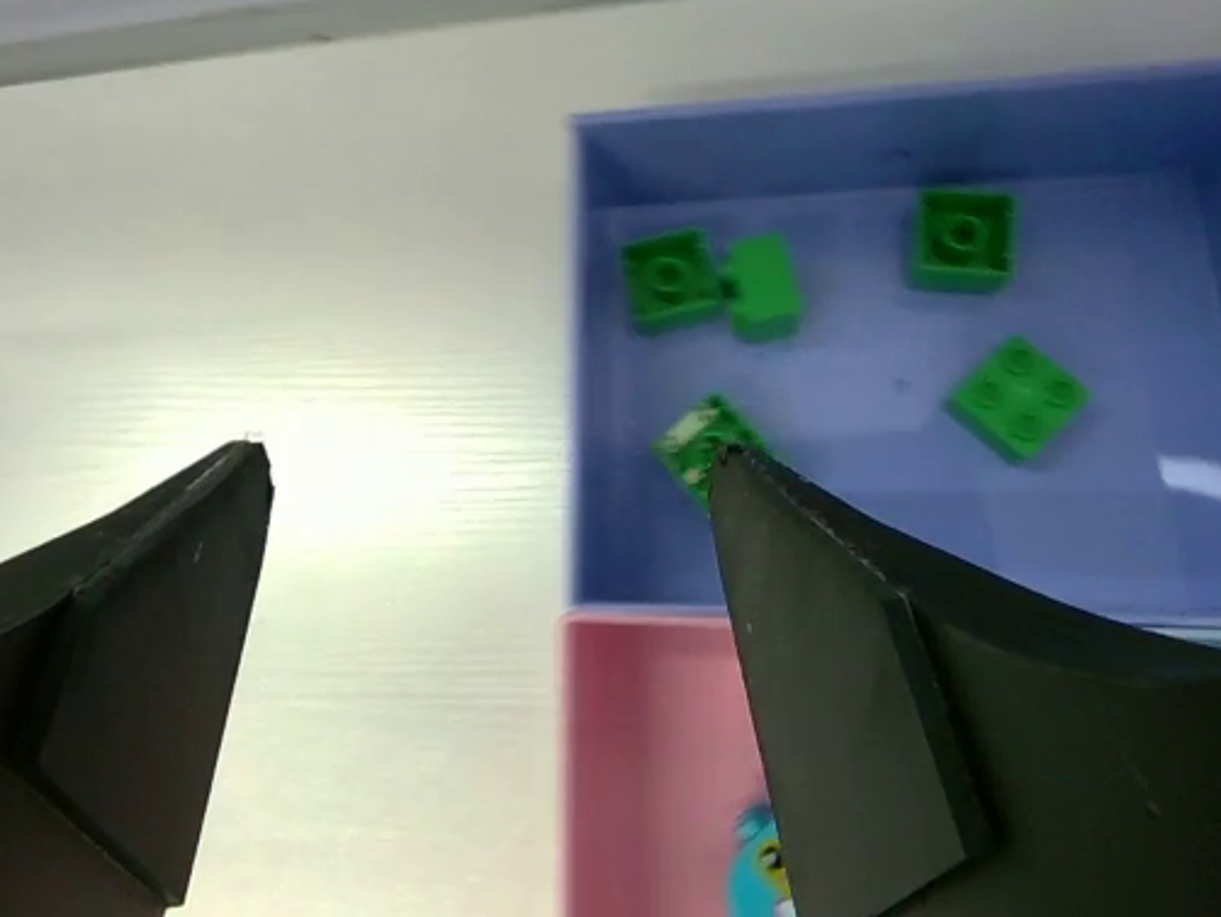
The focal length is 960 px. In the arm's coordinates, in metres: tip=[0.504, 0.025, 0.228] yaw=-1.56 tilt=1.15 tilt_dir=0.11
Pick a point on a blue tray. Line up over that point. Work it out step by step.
Blue tray: at (1139, 173)
Where the gripper would land: (626, 550)
Gap right in the picture ≈ 0.190 m
Gap up in the picture ≈ 0.129 m
Picture right, in the arm's axes = (cos(yaw), sin(yaw)) = (cos(-1.56), sin(-1.56)) = (0.011, -1.000)
Picture up, in the arm's axes = (-sin(yaw), cos(yaw)) = (1.000, 0.011)
Move = gap right · picture right + gap up · picture up = 0.190 · (0.011, -1.000) + 0.129 · (1.000, 0.011) = (0.131, -0.189) m
Goal = tip + move = (0.504, 0.025) + (0.131, -0.189) = (0.635, -0.164) m
Distance to move = √(0.131² + (-0.189)²) = 0.230 m
Already lined up (within 0.02 m)? 0.230 ≥ 0.02, so no
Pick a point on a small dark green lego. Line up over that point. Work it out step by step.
Small dark green lego: at (1020, 395)
Where the gripper would land: (626, 550)
Gap right in the picture ≈ 0.137 m
Gap up in the picture ≈ 0.048 m
Picture right, in the arm's axes = (cos(yaw), sin(yaw)) = (cos(-1.56), sin(-1.56)) = (0.011, -1.000)
Picture up, in the arm's axes = (-sin(yaw), cos(yaw)) = (1.000, 0.011)
Move = gap right · picture right + gap up · picture up = 0.137 · (0.011, -1.000) + 0.048 · (1.000, 0.011) = (0.050, -0.136) m
Goal = tip + move = (0.504, 0.025) + (0.050, -0.136) = (0.554, -0.111) m
Distance to move = √(0.050² + (-0.136)²) = 0.145 m
Already lined up (within 0.02 m)? 0.145 ≥ 0.02, so no
